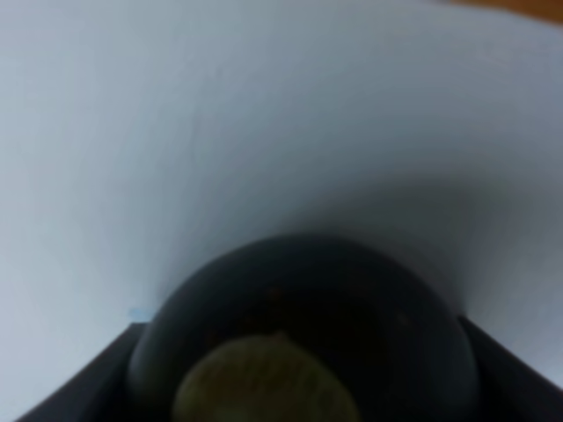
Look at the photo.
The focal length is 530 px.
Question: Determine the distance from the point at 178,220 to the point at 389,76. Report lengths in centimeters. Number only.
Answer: 5.7

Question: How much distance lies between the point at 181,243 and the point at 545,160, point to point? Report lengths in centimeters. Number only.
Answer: 8.2

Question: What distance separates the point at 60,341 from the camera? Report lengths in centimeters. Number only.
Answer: 14.1

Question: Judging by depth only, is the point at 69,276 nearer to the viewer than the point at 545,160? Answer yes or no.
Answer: no

